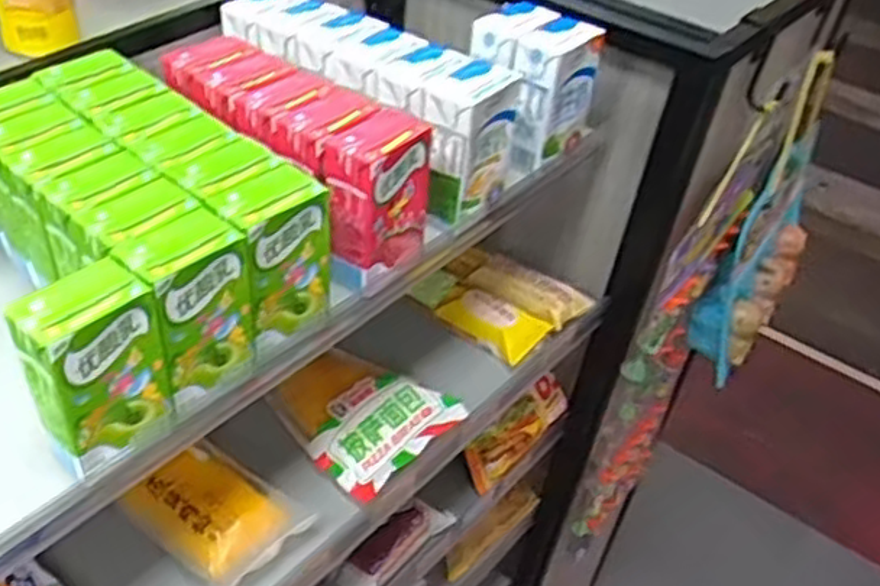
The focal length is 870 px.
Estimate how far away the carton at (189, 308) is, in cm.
51.5
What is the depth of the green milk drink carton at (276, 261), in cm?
54.4
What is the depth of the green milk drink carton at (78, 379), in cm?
47.1
